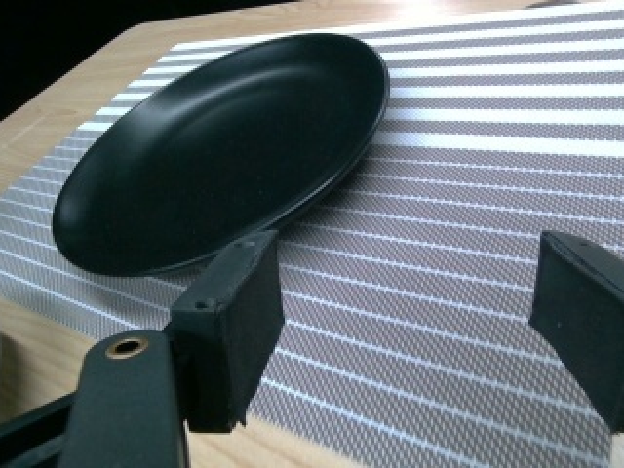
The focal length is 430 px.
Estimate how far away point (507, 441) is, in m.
0.128
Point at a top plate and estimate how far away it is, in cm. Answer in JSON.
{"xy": [223, 155], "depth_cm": 27.3}
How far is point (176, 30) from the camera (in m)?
0.510
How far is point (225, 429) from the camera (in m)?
0.073
